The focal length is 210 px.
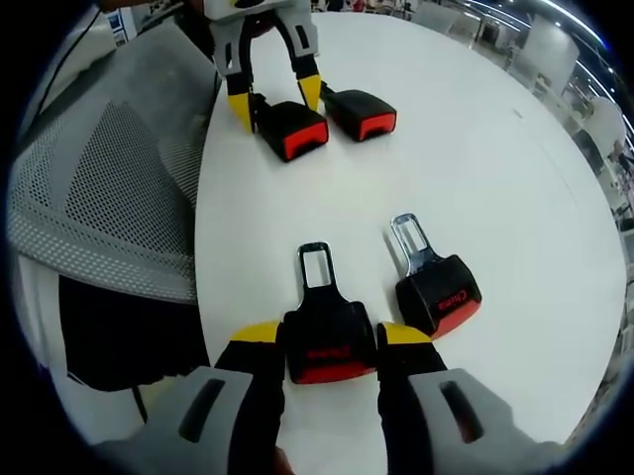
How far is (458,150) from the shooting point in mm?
207

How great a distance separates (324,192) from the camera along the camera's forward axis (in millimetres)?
175

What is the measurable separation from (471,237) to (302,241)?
15.0cm

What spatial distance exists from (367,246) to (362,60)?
0.430 meters

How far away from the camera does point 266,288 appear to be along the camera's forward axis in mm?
141

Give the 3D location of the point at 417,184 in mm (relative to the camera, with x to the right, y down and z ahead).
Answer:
(89, -50, 180)

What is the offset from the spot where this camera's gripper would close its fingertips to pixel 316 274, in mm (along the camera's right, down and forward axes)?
(-9, -36, 18)

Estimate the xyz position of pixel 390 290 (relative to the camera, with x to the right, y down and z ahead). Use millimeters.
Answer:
(48, 37, 140)

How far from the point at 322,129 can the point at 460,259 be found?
0.528 ft

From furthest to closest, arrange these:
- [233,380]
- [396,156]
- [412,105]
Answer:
[412,105] → [396,156] → [233,380]

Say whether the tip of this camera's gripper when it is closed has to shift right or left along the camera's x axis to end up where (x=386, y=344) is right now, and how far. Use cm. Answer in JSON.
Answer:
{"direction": "right", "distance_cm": 2.6}

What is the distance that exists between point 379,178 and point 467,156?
5.49 inches

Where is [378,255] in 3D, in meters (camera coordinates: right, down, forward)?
(0.041, 0.013, 0.151)

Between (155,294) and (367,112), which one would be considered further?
(367,112)

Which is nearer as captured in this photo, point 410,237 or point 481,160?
point 410,237

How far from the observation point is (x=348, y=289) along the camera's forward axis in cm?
14.1

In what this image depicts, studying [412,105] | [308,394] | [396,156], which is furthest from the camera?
[412,105]

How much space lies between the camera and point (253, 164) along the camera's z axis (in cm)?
19.0

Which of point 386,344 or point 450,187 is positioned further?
point 450,187

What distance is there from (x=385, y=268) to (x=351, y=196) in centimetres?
6.7

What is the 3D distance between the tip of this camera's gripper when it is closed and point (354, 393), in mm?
47

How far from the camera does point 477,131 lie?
23.7 centimetres

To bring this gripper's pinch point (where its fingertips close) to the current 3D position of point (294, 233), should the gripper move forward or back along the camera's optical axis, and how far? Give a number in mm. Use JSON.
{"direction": "forward", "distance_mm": 34}

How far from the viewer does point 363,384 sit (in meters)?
0.113

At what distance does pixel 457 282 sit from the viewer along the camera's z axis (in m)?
0.116

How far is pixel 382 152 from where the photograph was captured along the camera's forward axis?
19.7 centimetres

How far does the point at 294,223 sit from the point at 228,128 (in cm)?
17.1
